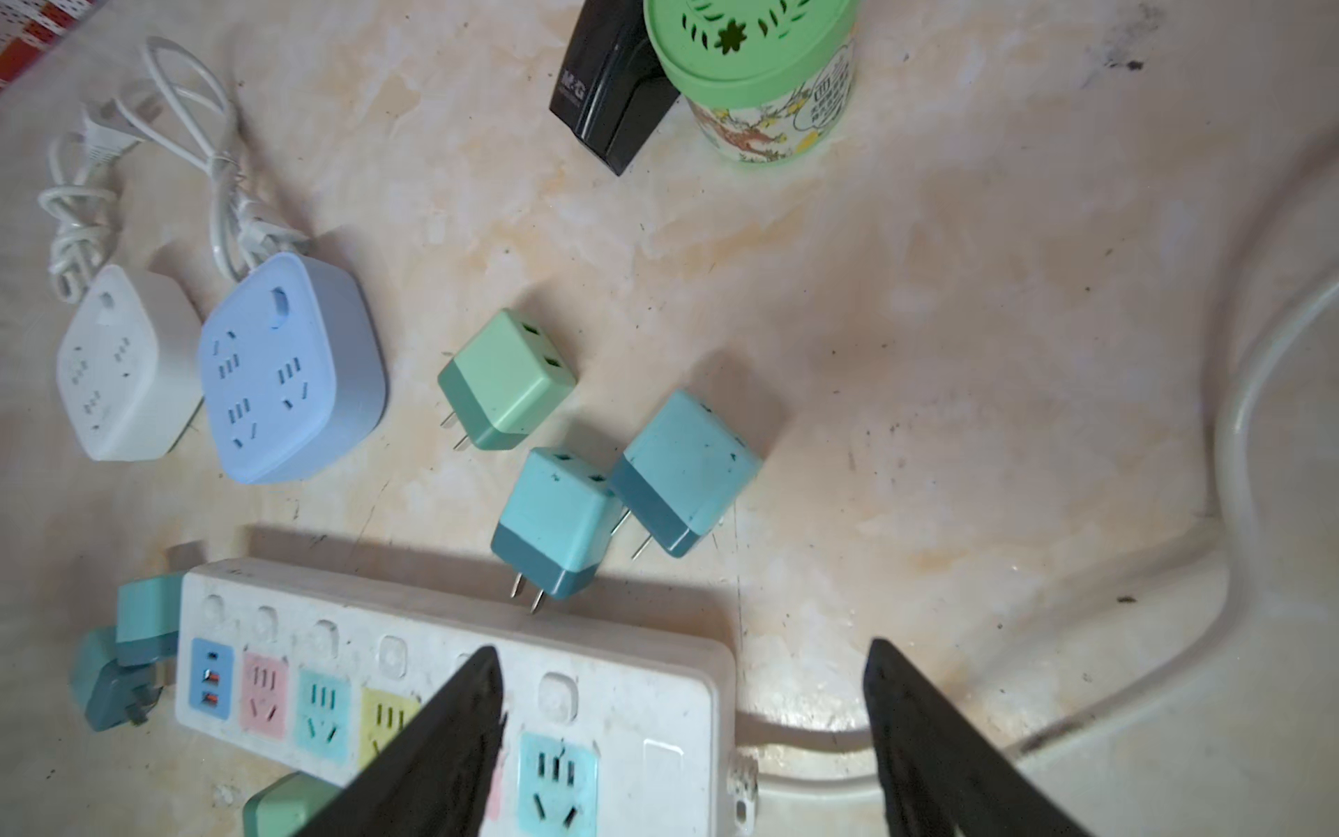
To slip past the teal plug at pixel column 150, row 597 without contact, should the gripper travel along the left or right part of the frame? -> Right
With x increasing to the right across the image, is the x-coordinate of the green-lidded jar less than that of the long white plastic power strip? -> No
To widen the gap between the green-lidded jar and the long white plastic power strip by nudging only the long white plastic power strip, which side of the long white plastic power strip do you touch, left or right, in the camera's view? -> Right
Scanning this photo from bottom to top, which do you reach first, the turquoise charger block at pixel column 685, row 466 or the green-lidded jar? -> The turquoise charger block
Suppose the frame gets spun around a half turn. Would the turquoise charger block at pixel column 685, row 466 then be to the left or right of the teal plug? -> Left
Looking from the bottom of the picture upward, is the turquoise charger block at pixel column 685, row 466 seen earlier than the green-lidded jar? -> Yes
